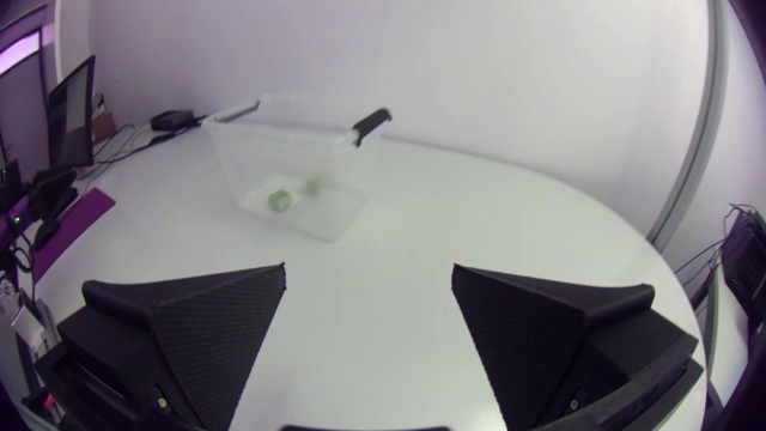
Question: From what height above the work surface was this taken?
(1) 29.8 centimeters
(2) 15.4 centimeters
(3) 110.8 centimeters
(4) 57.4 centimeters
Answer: (1) 29.8 centimeters

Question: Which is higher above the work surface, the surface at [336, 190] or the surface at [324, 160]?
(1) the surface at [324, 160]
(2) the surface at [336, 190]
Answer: (1) the surface at [324, 160]

